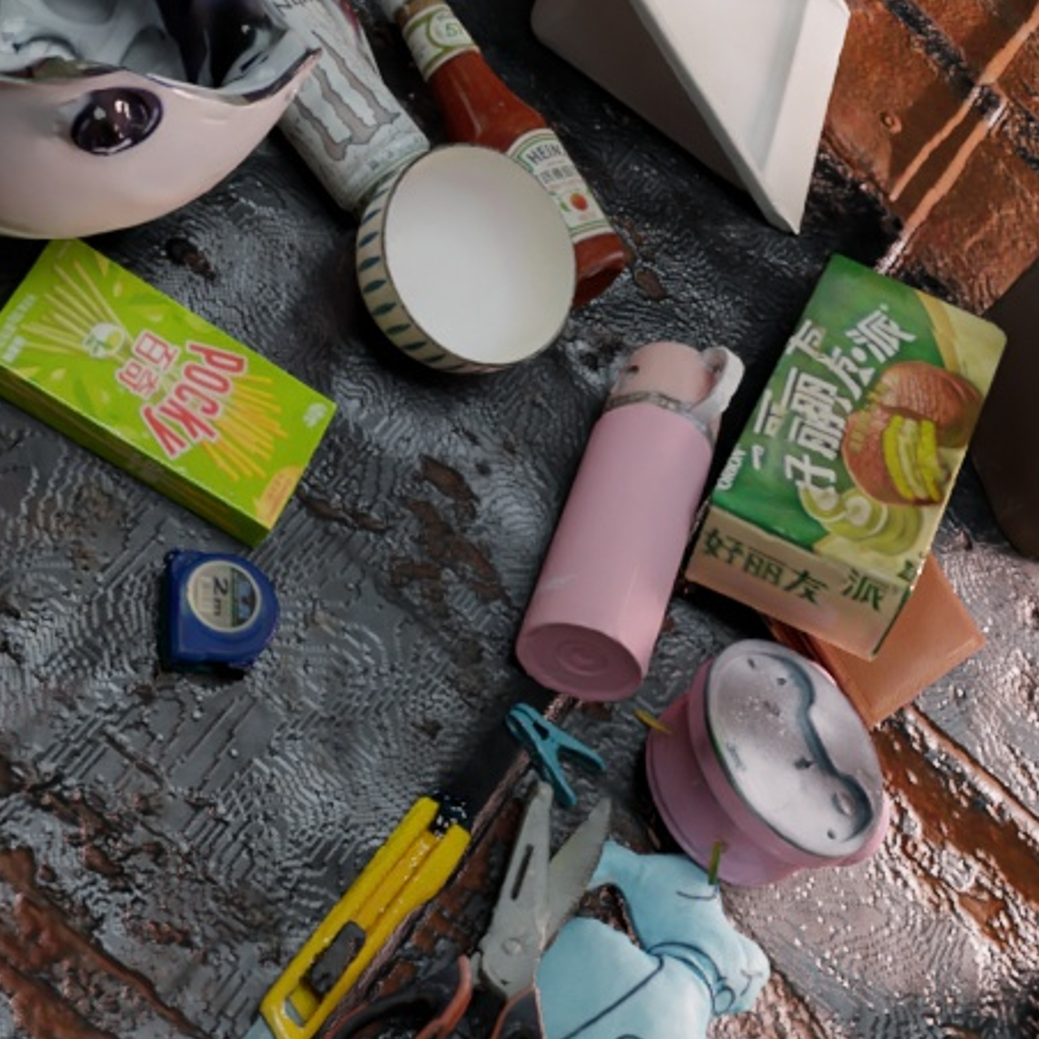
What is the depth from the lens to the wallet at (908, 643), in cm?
116.1
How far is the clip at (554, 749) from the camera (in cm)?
102.1
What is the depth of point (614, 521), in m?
1.039
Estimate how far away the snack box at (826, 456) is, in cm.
115.1
